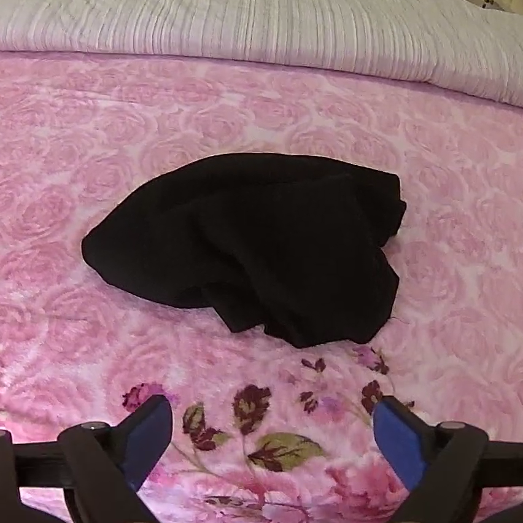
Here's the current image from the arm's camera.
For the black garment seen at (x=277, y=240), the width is 39.0 centimetres.
